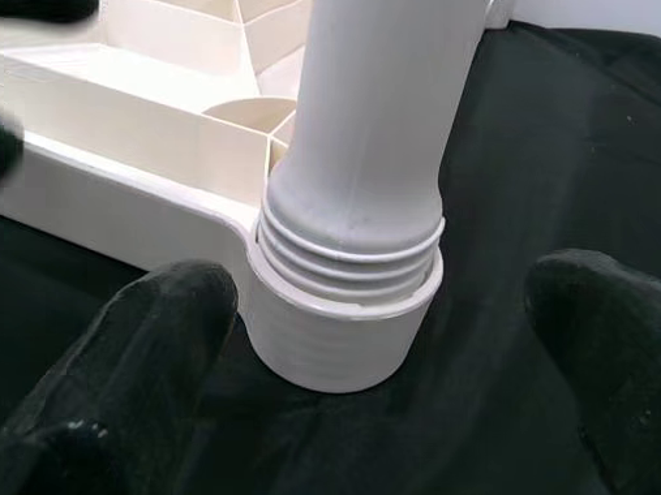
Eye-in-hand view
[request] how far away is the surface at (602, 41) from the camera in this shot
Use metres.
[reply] ~0.458 metres
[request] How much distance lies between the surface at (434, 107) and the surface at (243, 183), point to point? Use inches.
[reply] ~3.8 inches
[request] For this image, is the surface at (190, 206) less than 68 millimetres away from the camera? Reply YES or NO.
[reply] NO
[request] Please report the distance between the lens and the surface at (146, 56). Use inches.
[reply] ~12.6 inches
